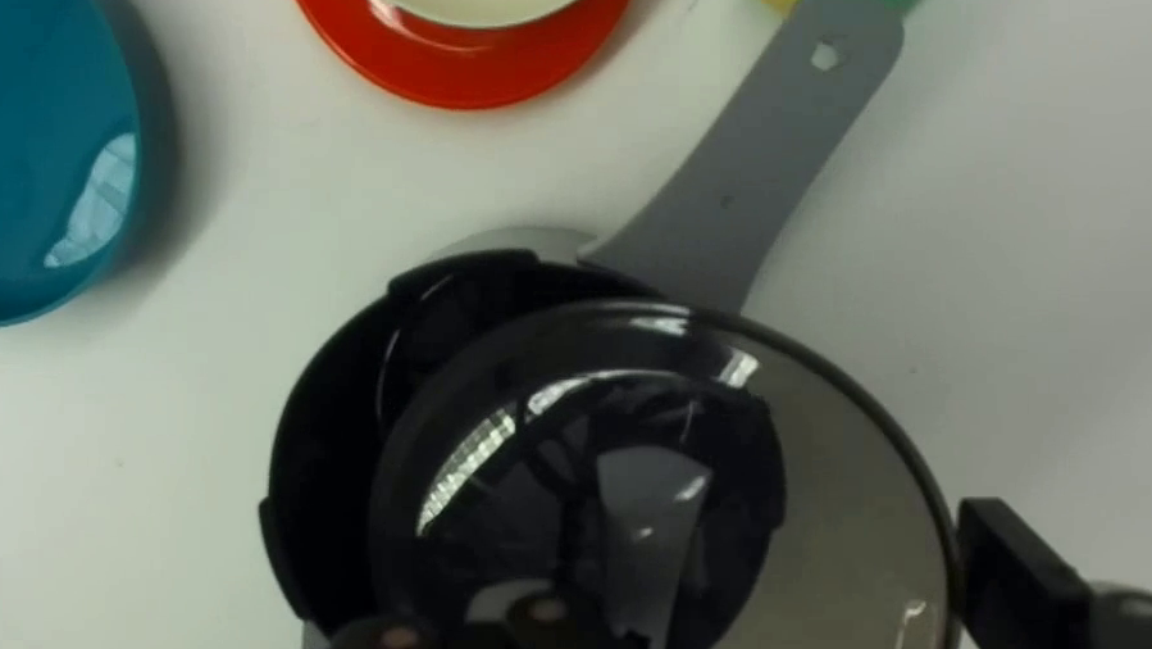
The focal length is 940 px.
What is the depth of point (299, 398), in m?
0.199
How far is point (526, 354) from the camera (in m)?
0.152
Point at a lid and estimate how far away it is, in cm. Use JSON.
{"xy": [640, 458], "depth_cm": 15.2}
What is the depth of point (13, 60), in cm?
25.7
